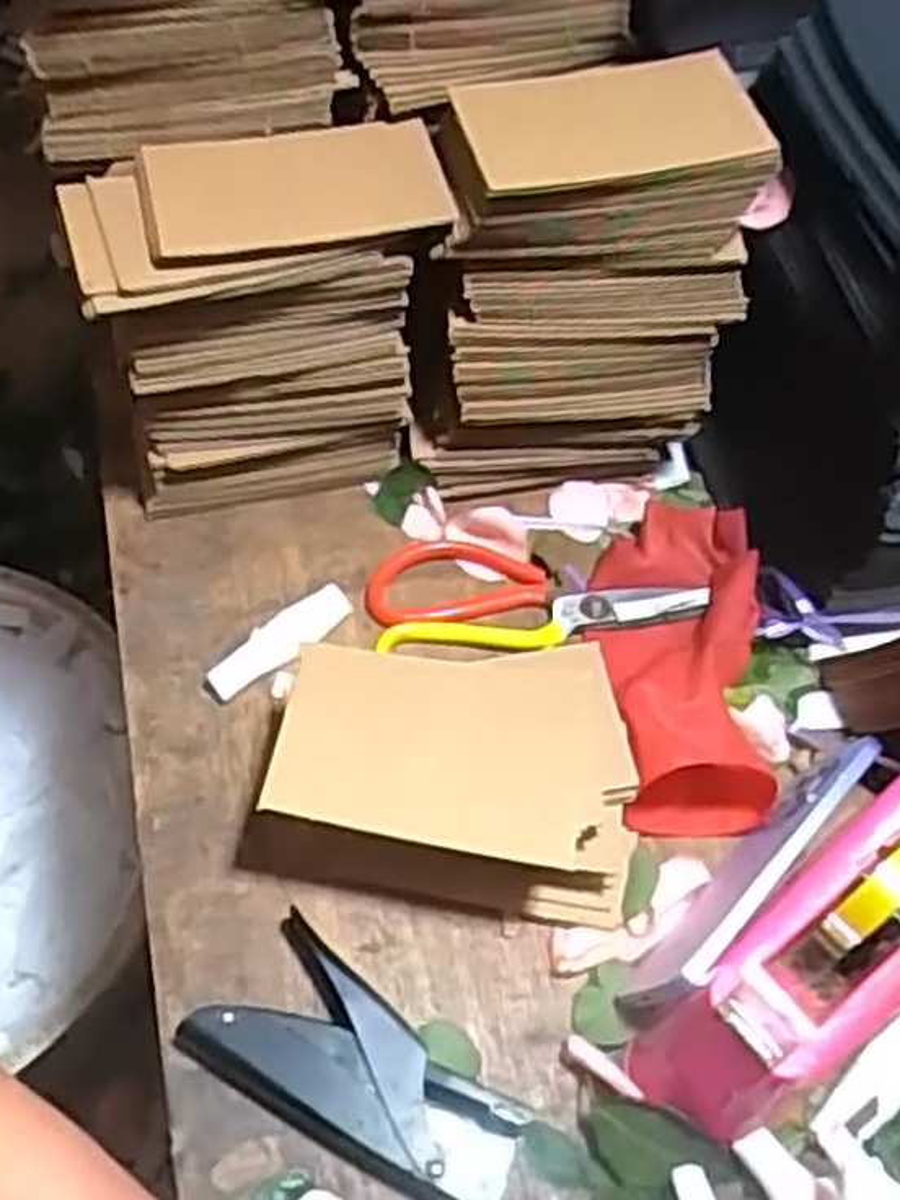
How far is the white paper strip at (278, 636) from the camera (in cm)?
63.1
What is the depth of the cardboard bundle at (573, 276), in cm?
64.1
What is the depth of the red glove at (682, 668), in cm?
63.1
